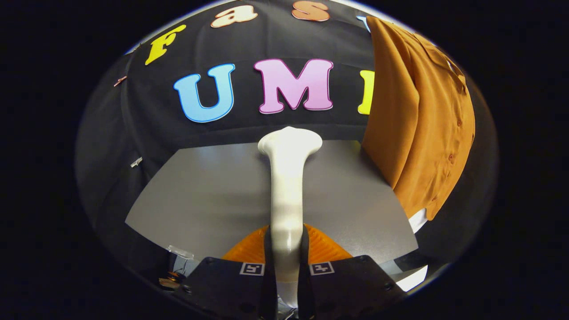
Say how much deeper the grey tabletop at <200, 195> sits than the surface at <185, 230>. Round it. Roughly 6cm farther from the camera.
between the surface at <210, 189> and the surface at <324, 92> which is further from camera The surface at <324, 92>.
In three-dimensional space, how far apart are the surface at <324, 92> and the grey tabletop at <200, 195>? Round it. I'd say 68cm.
Give the depth of the surface at <180, 216> relative to the camera. Round it. I'd say 18cm.
